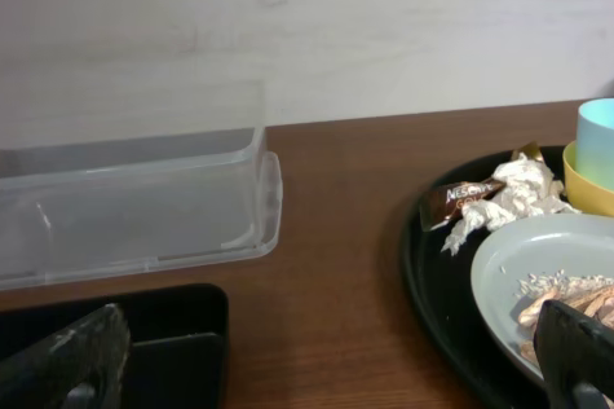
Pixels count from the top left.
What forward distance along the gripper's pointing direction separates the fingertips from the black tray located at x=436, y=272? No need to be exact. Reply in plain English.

The along-axis distance from the fingertips to the black tray located at x=436, y=272 works out to 8 in.

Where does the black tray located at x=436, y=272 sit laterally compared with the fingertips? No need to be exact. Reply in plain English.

The lateral offset of the black tray located at x=436, y=272 from the gripper fingertips is 3 in right.

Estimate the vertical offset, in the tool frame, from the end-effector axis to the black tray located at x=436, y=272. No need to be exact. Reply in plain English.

In the gripper's own frame, the vertical correction needed to align with the black tray located at x=436, y=272 is 6 in down.

